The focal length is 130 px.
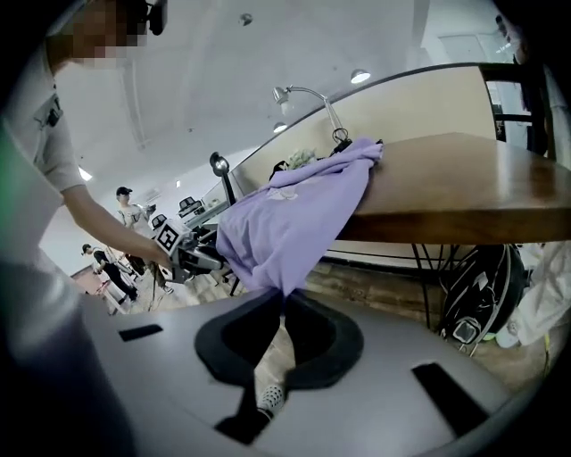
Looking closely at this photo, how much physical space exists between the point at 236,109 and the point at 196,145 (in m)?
1.644

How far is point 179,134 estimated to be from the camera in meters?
2.755

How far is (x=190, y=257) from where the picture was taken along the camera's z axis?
0.927ft

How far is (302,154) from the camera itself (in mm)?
579

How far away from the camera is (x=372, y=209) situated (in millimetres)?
103

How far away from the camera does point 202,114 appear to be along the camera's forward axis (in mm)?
2757

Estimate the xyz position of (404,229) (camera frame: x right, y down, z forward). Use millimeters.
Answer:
(91, 5, 82)

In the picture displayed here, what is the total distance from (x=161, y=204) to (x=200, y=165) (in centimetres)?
190.6

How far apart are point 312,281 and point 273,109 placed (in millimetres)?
5387

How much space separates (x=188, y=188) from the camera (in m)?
4.024

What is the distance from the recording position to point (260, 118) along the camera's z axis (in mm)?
4037

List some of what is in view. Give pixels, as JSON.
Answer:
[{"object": "purple fabric", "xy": [286, 224]}]

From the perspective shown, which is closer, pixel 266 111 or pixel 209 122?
pixel 209 122

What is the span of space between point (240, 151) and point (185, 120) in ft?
7.509

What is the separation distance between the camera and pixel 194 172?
394.5 centimetres

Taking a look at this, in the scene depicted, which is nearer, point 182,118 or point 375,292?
point 375,292

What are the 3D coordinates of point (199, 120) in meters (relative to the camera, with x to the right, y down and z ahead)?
(-2.366, -2.856, 2.819)

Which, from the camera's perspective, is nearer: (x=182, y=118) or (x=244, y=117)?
(x=182, y=118)
